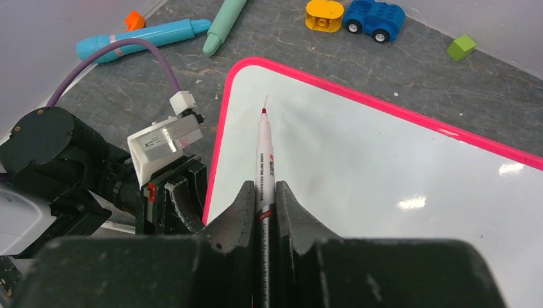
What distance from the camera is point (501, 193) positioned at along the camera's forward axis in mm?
167

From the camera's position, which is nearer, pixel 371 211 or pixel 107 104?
pixel 371 211

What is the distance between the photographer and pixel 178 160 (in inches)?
11.24

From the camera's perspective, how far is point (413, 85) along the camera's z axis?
0.439 meters

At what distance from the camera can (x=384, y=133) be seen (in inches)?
7.14

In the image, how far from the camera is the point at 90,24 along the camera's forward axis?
1.733 feet

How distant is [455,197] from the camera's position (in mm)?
178

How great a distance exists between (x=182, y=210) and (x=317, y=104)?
162 mm

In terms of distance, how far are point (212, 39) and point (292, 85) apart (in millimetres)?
336

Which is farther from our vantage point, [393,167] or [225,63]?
[225,63]

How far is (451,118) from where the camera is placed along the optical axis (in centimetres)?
41.5

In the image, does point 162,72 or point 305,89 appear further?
point 162,72

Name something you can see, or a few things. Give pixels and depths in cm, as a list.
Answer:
- white marker [264,154]: 14.4 cm

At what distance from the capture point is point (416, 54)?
457 millimetres

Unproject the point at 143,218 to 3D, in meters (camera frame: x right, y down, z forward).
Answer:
(-0.121, 0.060, 0.263)

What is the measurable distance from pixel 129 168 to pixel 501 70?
0.552 m

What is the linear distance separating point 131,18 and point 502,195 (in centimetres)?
62.3

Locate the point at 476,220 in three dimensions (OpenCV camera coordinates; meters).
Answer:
(0.134, 0.042, 0.178)
